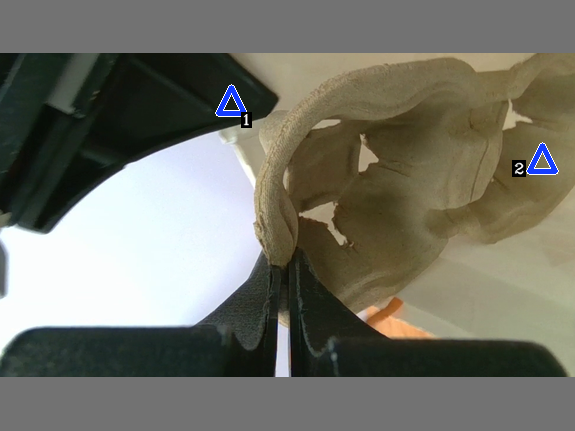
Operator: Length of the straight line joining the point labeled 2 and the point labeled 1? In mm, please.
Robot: 151 mm
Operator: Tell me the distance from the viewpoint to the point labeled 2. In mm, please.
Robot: Approximately 181 mm.
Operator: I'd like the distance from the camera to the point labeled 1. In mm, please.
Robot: Approximately 176 mm.
